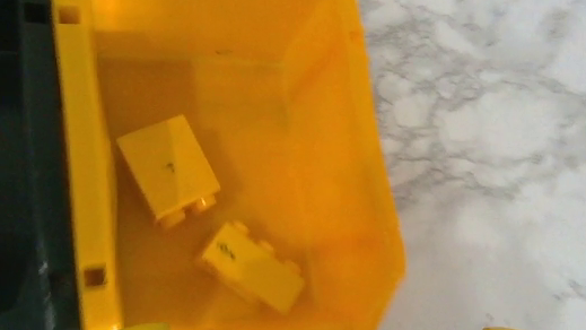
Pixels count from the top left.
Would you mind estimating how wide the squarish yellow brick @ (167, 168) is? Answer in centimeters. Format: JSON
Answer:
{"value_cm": 3.2}
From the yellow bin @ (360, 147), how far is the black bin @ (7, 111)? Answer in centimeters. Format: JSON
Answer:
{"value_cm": 16.4}
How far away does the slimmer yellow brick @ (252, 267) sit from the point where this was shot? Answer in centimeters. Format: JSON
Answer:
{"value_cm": 20.5}
